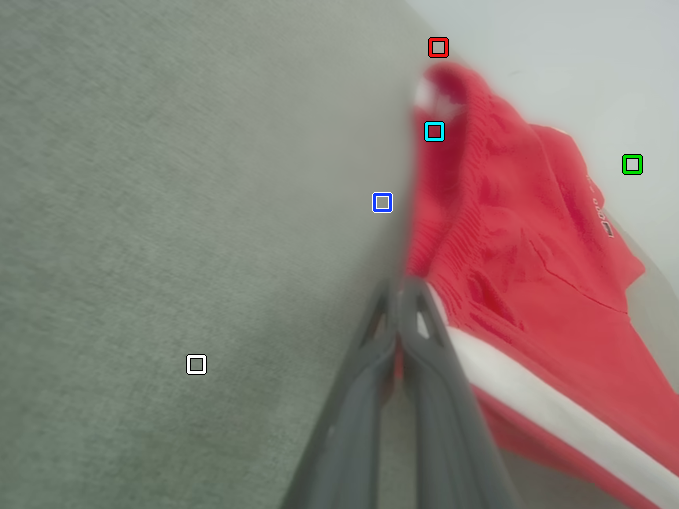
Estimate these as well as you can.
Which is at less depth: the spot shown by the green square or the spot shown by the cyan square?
the spot shown by the cyan square
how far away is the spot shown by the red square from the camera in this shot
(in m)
about 0.347 metres
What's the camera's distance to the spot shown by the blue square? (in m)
about 0.192 metres
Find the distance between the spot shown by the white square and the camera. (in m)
about 0.124 metres
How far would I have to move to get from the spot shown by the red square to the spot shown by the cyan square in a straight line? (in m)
about 0.154 metres
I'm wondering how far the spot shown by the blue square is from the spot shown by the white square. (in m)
about 0.113 metres
